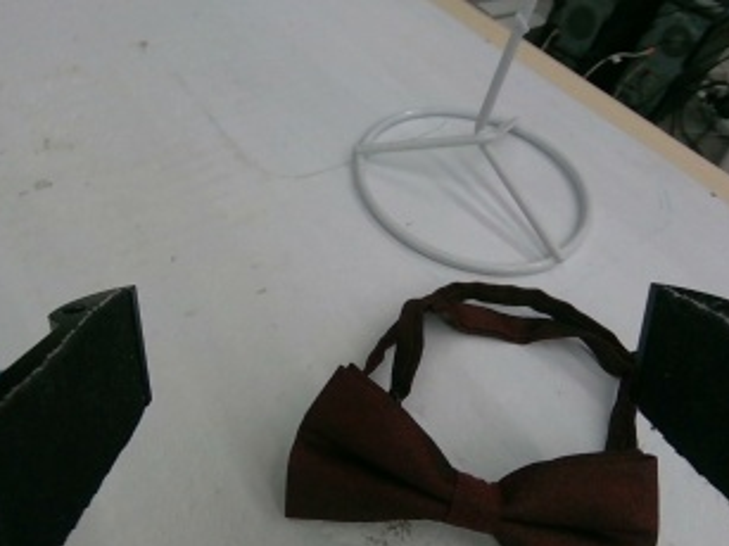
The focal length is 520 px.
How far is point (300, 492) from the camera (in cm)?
17.2
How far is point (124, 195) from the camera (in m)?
0.261
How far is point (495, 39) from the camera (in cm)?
41.2
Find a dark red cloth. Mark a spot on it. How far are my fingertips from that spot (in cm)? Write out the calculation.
Where the fingertips would meet: pixel (372, 314), depth ≈ 11.2 cm
Dark red cloth: pixel (568, 513), depth ≈ 16.2 cm
Forward = object depth - fingertip depth = 16.2 - 11.2 = 5.0 cm
Right of the fingertips ≈ 6.6 cm
Down from the fingertips ≈ 6.6 cm
Total distance = √(forward² + right² + down²) = √(5.0² + 6.6² + 6.6²) = 10.6 cm
